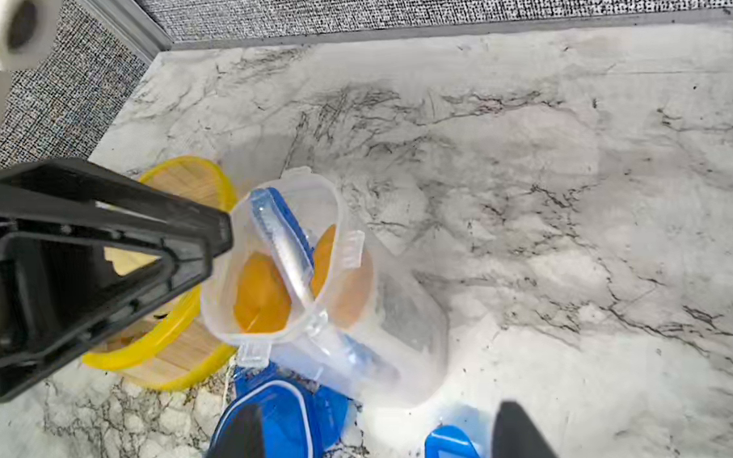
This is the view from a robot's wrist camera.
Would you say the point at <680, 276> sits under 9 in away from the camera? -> Nope
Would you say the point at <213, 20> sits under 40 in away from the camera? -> Yep
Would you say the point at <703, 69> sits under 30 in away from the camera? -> Yep
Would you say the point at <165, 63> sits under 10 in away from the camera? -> Nope
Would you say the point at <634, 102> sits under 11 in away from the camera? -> Nope
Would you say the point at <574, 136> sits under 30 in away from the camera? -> Yep
